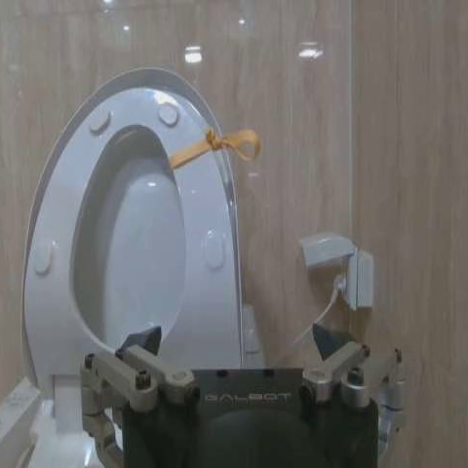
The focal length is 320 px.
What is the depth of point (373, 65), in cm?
67.8
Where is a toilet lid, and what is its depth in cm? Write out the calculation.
Location: (131, 243)
Opposite edges: (28, 232), (235, 221)
Span in the image = sqrt((235 - 28)^2 + (232 - 221)^2) = 207 px
True span ≈ 37.4 cm
Distance = focal length * true span / span in the image = 320 * 37.4 / 207 = 57.8 cm
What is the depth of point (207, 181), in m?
0.54
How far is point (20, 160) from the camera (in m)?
0.87
